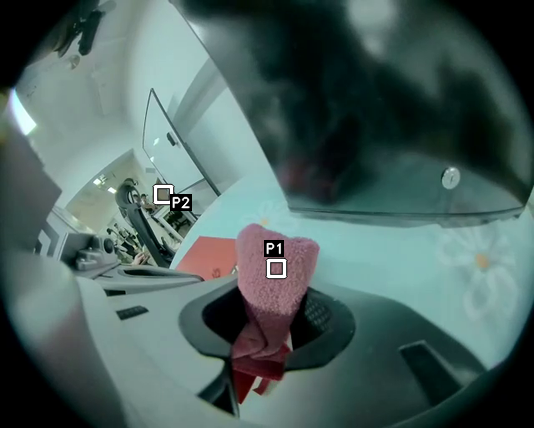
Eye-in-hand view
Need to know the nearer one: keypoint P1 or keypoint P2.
keypoint P1
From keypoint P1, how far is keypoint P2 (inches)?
roughly 147.2 inches
